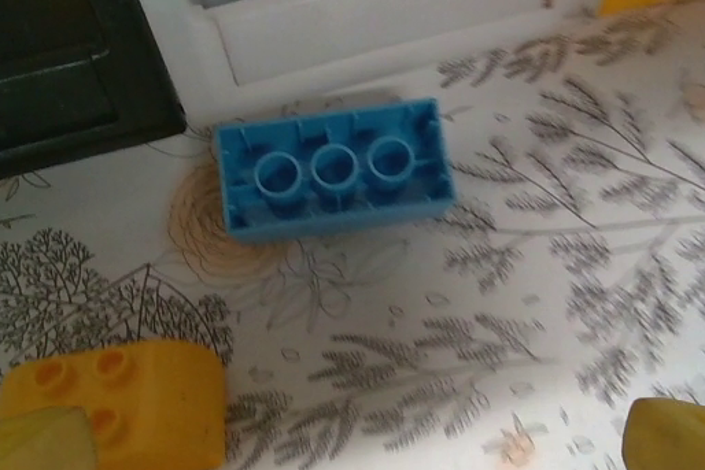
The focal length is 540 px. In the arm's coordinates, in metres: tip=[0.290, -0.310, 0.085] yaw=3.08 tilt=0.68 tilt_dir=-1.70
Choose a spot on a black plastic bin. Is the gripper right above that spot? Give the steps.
Black plastic bin: pixel (28, 107)
Where the gripper would land: (344, 397)
Offset right in the picture ≈ -0.082 m
Offset up in the picture ≈ 0.074 m
Picture right, in the arm's axes = (cos(yaw), sin(yaw)) = (cos(3.08), sin(3.08)) = (-0.998, 0.062)
Picture up, in the arm's axes = (-sin(yaw), cos(yaw)) = (-0.062, -0.998)
Move = offset right * picture right + offset up * picture up = -0.082 * (-0.998, 0.062) + 0.074 * (-0.062, -0.998) = (0.077, -0.079) m
New position = tip + move = (0.290, -0.310) + (0.077, -0.079) = (0.367, -0.389) m
Length of the move = sqrt(0.077^2 + (-0.079)^2) = 0.110 m
Lined up (within 0.02 m)? 0.110 >= 0.02, so no
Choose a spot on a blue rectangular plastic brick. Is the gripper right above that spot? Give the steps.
Blue rectangular plastic brick: pixel (332, 169)
Where the gripper would land: (344, 397)
Offset right in the picture ≈ -0.003 m
Offset up in the picture ≈ 0.064 m
Picture right, in the arm's axes = (cos(yaw), sin(yaw)) = (cos(3.08), sin(3.08)) = (-0.998, 0.062)
Picture up, in the arm's axes = (-sin(yaw), cos(yaw)) = (-0.062, -0.998)
Move = offset right * picture right + offset up * picture up = -0.003 * (-0.998, 0.062) + 0.064 * (-0.062, -0.998) = (-0.001, -0.064) m
New position = tip + move = (0.290, -0.310) + (-0.001, -0.064) = (0.289, -0.374) m
Length of the move = sqrt((-0.001)^2 + (-0.064)^2) = 0.064 m
Lined up (within 0.02 m)? 0.064 >= 0.02, so no
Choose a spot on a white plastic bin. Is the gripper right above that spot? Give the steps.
White plastic bin: pixel (384, 18)
Where the gripper would land: (344, 397)
Offset right in the picture ≈ 0.011 m
Offset up in the picture ≈ 0.100 m
Picture right, in the arm's axes = (cos(yaw), sin(yaw)) = (cos(3.08), sin(3.08)) = (-0.998, 0.062)
Picture up, in the arm's axes = (-sin(yaw), cos(yaw)) = (-0.062, -0.998)
Move = offset right * picture right + offset up * picture up = 0.011 * (-0.998, 0.062) + 0.100 * (-0.062, -0.998) = (-0.017, -0.099) m
New position = tip + move = (0.290, -0.310) + (-0.017, -0.099) = (0.273, -0.409) m
Length of the move = sqrt((-0.017)^2 + (-0.099)^2) = 0.100 m
Lined up (within 0.02 m)? 0.100 >= 0.02, so no
